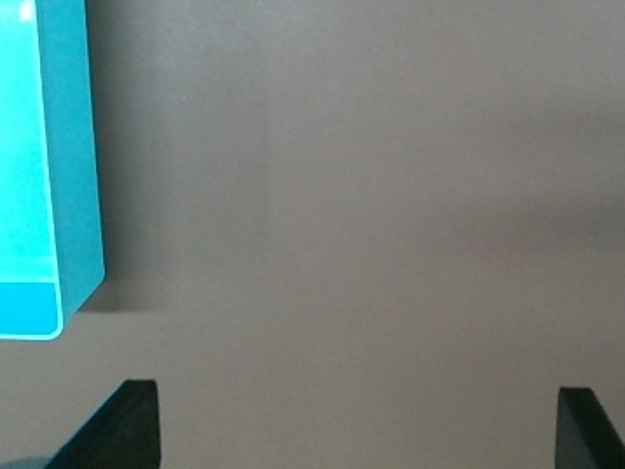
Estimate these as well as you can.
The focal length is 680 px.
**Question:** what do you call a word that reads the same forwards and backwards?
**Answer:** It's called a palindrome.

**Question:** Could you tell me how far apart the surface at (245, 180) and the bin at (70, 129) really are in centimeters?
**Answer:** 14.8 cm.

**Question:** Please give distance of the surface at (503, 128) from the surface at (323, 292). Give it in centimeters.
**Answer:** 22.2 cm.

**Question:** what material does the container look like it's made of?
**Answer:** Probably plastic

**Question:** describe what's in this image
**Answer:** A wrist-camera view of a mostly bare grey-brown surface, with part of a bright blue open container at the upper left and two dark gripper fingers at the bottom edge.

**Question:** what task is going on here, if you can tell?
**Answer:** Unclear, possibly pick-and-place

